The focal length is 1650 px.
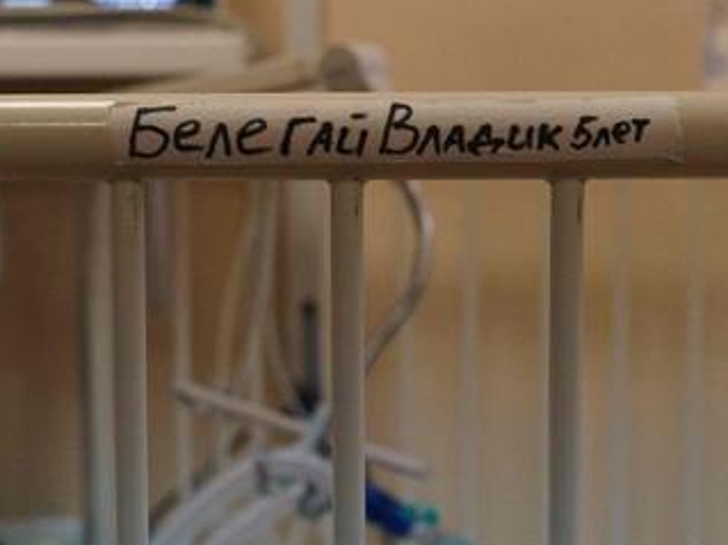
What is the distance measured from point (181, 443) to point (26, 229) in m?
0.37

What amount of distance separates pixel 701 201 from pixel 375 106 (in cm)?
160

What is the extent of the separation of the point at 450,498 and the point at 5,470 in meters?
0.62

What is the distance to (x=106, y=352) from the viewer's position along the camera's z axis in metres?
2.20

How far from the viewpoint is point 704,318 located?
225cm

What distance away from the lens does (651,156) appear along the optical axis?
2.33 ft

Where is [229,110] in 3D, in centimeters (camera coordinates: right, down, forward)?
(-6, -7, 72)

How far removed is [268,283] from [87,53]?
0.45 meters

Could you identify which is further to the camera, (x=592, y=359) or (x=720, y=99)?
(x=592, y=359)

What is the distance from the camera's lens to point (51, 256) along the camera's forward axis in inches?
90.6

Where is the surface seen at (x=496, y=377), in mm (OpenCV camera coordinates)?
(182, 144, 2268)

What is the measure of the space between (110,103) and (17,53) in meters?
1.24

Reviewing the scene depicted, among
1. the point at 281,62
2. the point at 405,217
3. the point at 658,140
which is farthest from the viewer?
the point at 405,217

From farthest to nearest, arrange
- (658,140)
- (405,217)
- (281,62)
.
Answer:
1. (405,217)
2. (281,62)
3. (658,140)

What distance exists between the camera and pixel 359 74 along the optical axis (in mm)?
1409

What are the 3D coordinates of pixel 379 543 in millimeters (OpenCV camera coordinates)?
(21, 371, 2250)

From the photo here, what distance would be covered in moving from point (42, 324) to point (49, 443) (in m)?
0.16

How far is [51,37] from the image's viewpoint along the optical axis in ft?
6.40

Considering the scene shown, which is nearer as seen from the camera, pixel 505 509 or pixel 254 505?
pixel 254 505

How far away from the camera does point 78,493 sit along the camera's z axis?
2.31 m

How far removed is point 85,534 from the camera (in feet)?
7.49

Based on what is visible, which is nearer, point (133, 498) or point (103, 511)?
point (133, 498)

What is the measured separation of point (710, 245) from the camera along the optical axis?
7.39 feet
